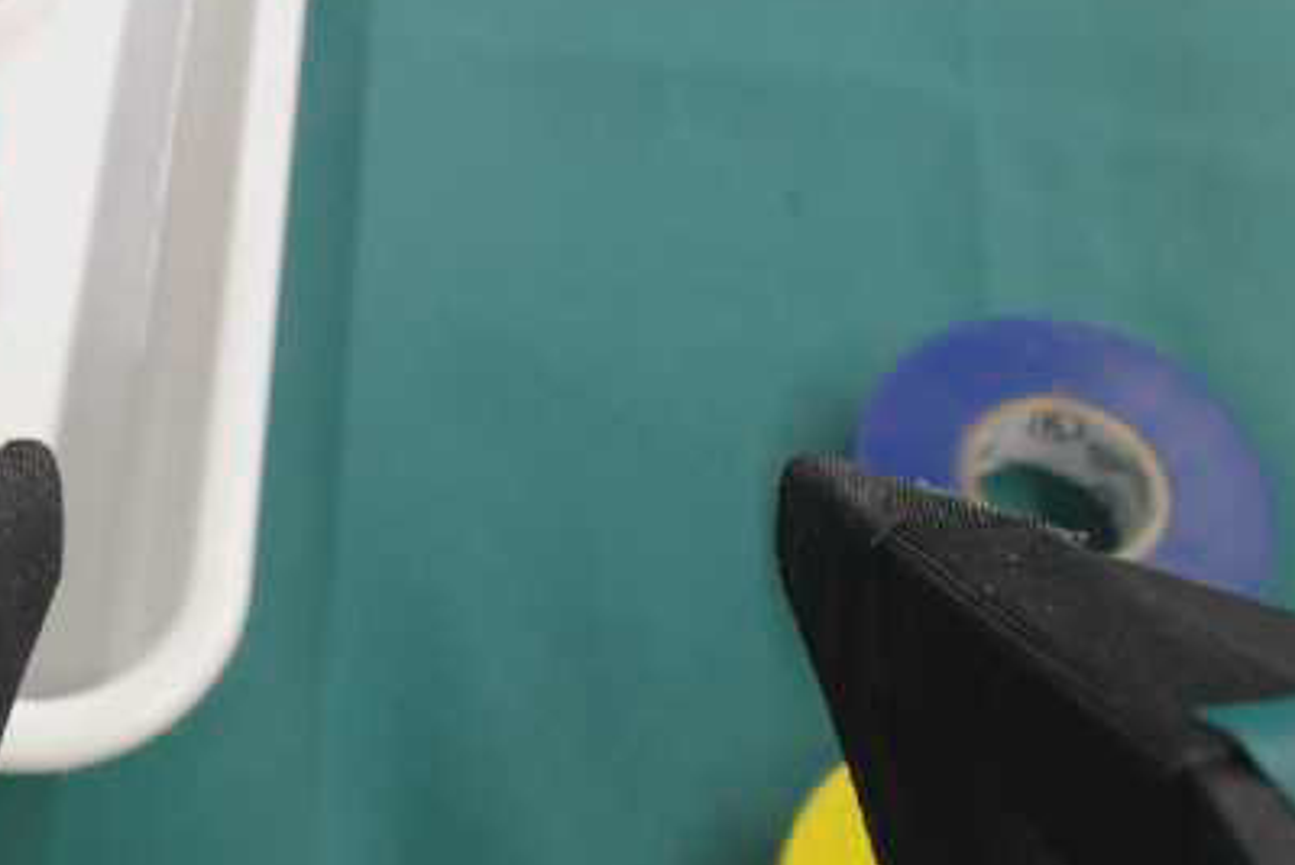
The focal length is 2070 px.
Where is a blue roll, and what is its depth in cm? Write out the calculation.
Pixel: (1073, 400)
Endpoints: (896, 368), (1269, 496)
Apparent size = sqrt((1269 - 896)^2 + (496 - 368)^2) = 394 px
True size ≈ 7.0 cm
Distance = focal length * true size / apparent size = 2070 * 7.0 / 394 = 36.8 cm
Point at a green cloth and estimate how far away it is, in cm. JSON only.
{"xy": [794, 11], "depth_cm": 45.3}
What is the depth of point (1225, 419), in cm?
37.8
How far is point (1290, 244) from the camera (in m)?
0.42
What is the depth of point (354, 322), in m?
0.40
